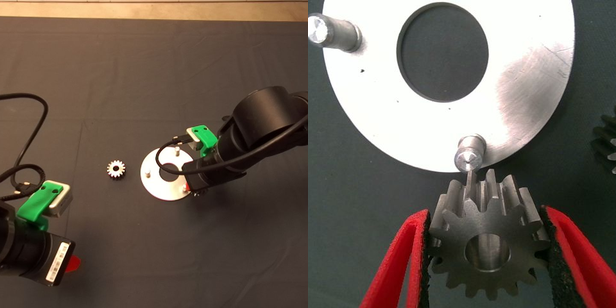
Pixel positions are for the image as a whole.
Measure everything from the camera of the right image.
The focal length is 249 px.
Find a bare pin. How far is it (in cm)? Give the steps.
Position in the image: (469, 152)
Edge pixels: (456, 150), (483, 157)
Apparent size = √((483 − 456)² + (157 − 150)²) = 28 px
True size ≈ 1.4 cm
Depth = focal length × true size ÷ apparent size = 249 × 1.4 ÷ 28 = 12.4 cm
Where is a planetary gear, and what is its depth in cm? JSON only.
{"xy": [487, 247], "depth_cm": 9.3}
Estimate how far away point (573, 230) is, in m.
0.078
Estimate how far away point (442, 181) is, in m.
0.163
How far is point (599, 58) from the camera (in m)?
0.130
